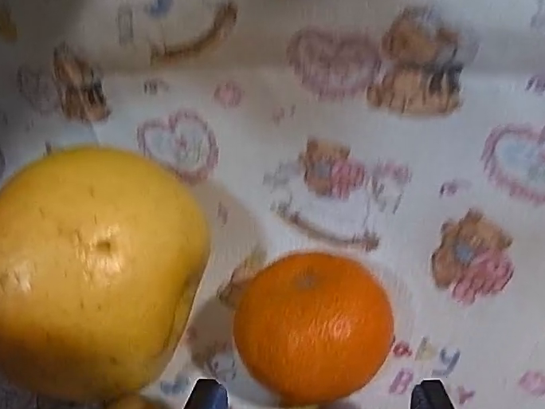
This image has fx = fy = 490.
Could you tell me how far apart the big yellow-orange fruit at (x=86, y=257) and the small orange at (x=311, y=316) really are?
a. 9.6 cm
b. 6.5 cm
b. 6.5 cm
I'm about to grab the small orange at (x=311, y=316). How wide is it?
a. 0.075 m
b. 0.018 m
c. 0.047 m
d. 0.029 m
c. 0.047 m
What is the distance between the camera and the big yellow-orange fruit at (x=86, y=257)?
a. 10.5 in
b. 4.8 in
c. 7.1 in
b. 4.8 in
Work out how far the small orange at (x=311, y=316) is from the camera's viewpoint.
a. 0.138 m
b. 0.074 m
a. 0.138 m
